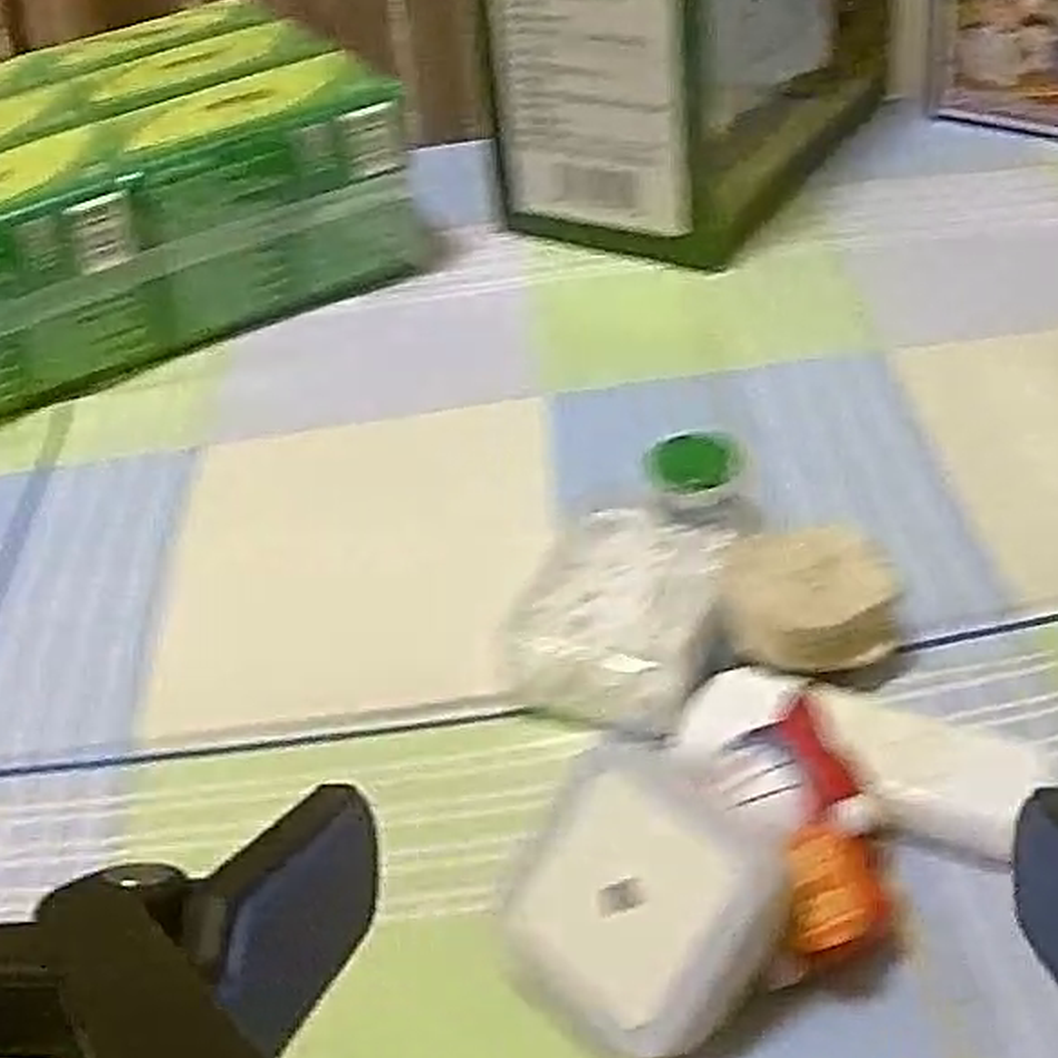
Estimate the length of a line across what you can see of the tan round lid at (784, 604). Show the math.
Actual size ≈ 5.5 cm
Opposite edges: (720, 610), (900, 595)
Apparent size = √((900 − 720)² + (610 − 595)²) = 181 px
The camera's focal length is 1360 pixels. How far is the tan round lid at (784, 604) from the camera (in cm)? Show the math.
Distance = focal length × actual size / apparent size = 1360 × 5.5 / 181 = 41.3 cm
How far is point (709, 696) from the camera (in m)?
0.40
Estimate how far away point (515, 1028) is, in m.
0.32
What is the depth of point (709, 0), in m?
0.57
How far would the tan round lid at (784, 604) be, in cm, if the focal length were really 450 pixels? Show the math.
Distance = focal length × actual size / apparent size = 450 × 5.5 / 181 = 13.7 cm
